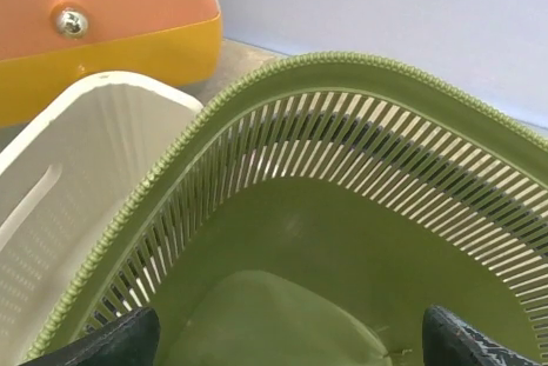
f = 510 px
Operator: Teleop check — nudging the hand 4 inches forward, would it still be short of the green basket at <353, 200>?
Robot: Yes.
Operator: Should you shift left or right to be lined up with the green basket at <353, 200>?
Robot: Pretty sure it's right.
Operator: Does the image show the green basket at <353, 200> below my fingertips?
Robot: No.
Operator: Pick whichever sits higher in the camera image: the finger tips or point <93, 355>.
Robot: The finger tips are higher in the camera image.
